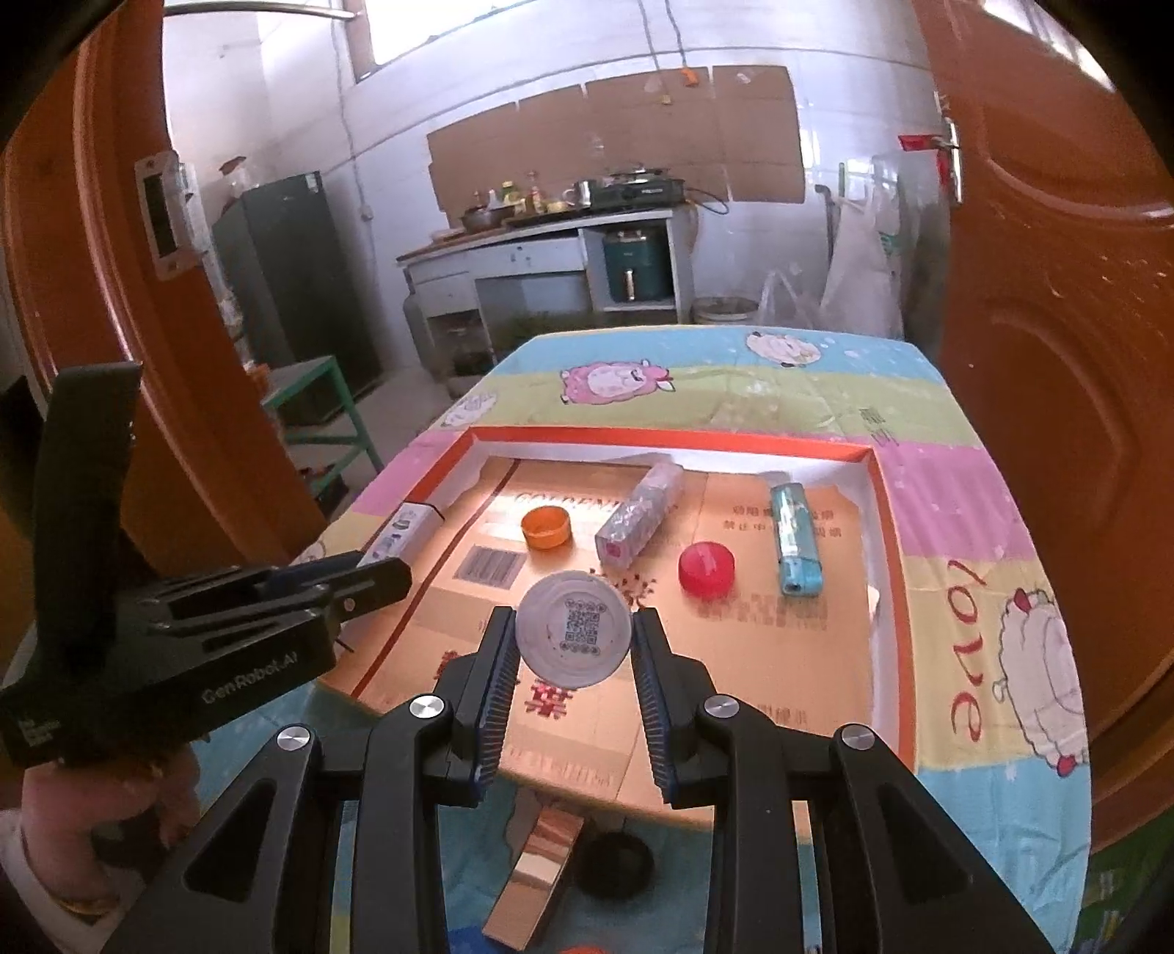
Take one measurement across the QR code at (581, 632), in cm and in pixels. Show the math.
Physical size ~ 1.4 cm
Edges: (579, 652), (586, 600)
Size in the image = sqrt((586 - 579)**2 + (652 - 600)**2) = 52 px
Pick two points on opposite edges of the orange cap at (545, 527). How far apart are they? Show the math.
Physical size ~ 2.9 cm
Edges: (523, 533), (569, 521)
Size in the image = sqrt((569 - 523)**2 + (533 - 521)**2) = 48 px
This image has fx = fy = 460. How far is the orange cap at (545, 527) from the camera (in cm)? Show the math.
Distance = focal length * physical size / size in the image = 460 * 2.9 / 48 = 27.8 cm
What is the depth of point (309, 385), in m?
2.15
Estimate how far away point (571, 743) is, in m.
0.18
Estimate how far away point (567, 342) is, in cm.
58.0
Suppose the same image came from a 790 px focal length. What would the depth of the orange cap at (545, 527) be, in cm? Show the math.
Distance = focal length * physical size / size in the image = 790 * 2.9 / 48 = 47.7 cm
